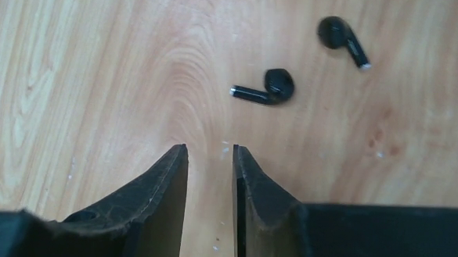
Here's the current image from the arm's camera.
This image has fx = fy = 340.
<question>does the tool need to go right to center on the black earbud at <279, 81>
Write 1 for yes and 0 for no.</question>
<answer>1</answer>
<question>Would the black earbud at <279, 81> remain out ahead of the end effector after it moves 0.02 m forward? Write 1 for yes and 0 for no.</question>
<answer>1</answer>
